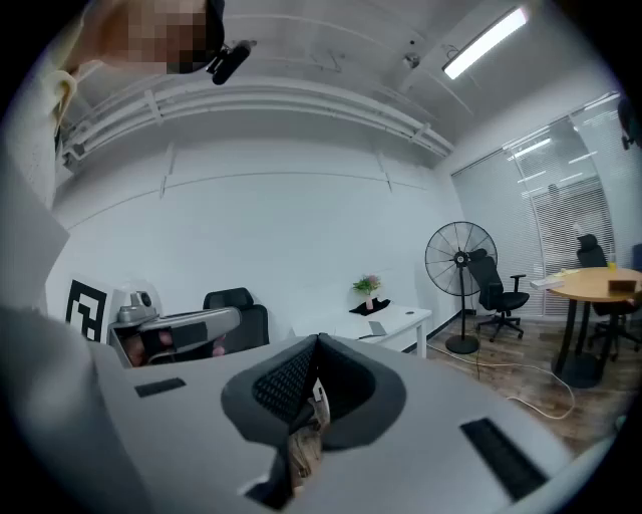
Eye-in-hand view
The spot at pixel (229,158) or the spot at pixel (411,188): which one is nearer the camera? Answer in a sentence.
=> Of the spot at pixel (229,158) and the spot at pixel (411,188), the shallower in depth is the spot at pixel (229,158).
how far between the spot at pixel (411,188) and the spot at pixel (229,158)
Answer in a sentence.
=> A straight line from the spot at pixel (411,188) to the spot at pixel (229,158) would be 2.24 m long.
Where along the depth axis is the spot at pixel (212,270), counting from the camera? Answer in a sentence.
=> The distance between the lens and the spot at pixel (212,270) is 1.01 m.
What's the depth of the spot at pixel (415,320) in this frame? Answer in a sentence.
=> Measured from the camera, the spot at pixel (415,320) is 0.83 m away.
